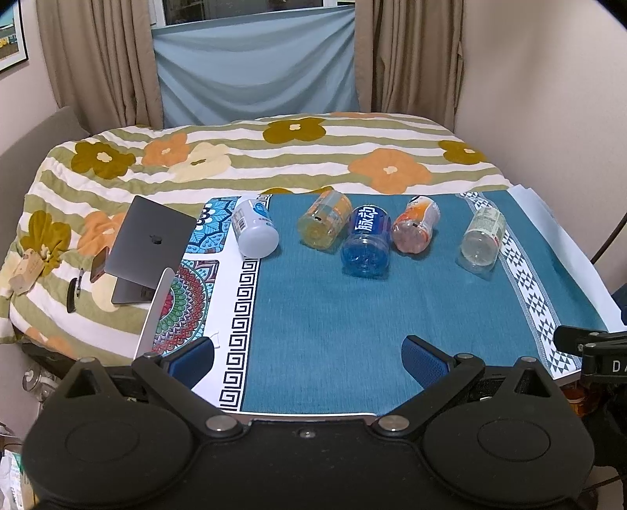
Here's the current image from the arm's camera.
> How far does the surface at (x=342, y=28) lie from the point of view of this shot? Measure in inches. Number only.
45.9
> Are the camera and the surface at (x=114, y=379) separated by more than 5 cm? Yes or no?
yes
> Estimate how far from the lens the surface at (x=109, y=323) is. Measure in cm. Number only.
62.7
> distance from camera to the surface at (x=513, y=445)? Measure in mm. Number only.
43
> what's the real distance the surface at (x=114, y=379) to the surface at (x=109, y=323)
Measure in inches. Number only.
28.3
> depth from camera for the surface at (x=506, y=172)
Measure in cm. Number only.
104.4
